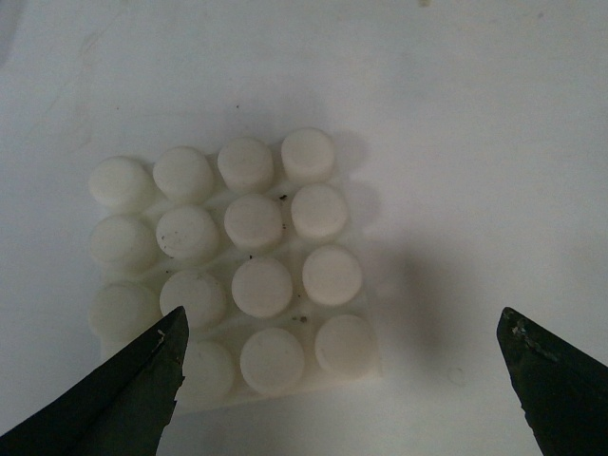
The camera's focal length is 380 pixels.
Q1. From the camera, how far is pixel column 340, row 125? Reply in plain English.
A1. Pixel column 340, row 125 lies at roughly 21.9 cm from the camera.

Q2. How much farther into the scene does pixel column 144, row 242 lie than pixel column 155, row 412? Reply in plain English.
A2. The distance from the camera to pixel column 144, row 242 exceeds that to pixel column 155, row 412 by 9.7 cm.

Q3. How far away from the viewer does pixel column 502, row 289 sit? Reply in plain English.
A3. The distance from the camera to pixel column 502, row 289 is 18.4 cm.

Q4. Depth reading at pixel column 78, row 248? Reply in plain English.
A4. From the lens, pixel column 78, row 248 is about 19.8 cm away.

Q5. Pixel column 527, row 64 and pixel column 155, row 412: distance? Reply in plain English.
A5. The distance separating pixel column 527, row 64 and pixel column 155, row 412 is roughly 26.9 cm.

Q6. Let me know the depth of pixel column 527, row 64. Reply in plain English.
A6. Pixel column 527, row 64 is at a depth of 23.2 cm.

Q7. Distance from pixel column 78, row 248 to pixel column 144, row 242? Reply in plain English.
A7. Pixel column 144, row 242 and pixel column 78, row 248 are 4.7 cm apart.

Q8. please estimate depth for pixel column 424, row 226
Reply in plain English.
A8. The distance between the camera and pixel column 424, row 226 comes out to 19.7 cm.

